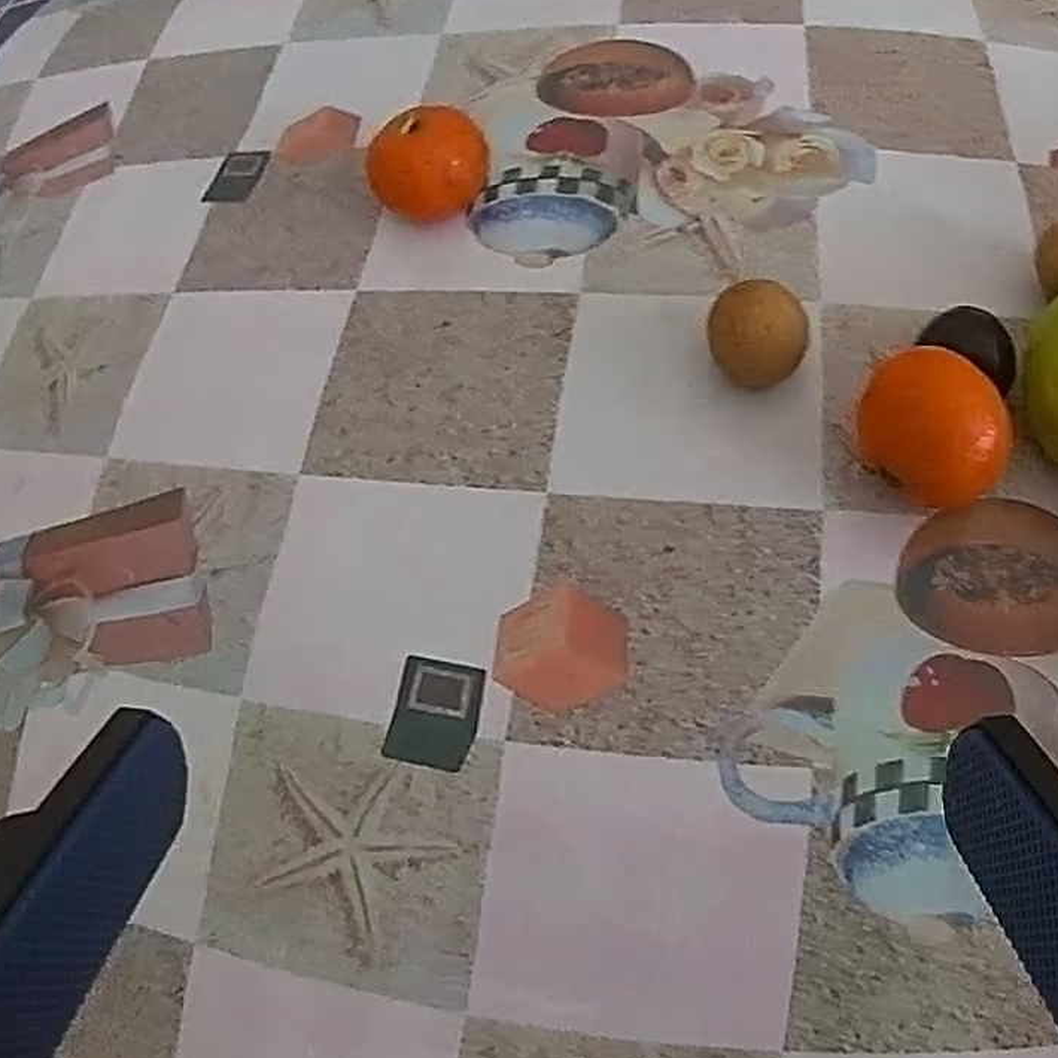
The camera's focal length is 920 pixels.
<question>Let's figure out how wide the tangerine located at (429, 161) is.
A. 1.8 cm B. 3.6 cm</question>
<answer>B.</answer>
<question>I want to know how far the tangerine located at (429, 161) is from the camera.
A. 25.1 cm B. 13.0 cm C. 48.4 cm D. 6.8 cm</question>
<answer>A.</answer>
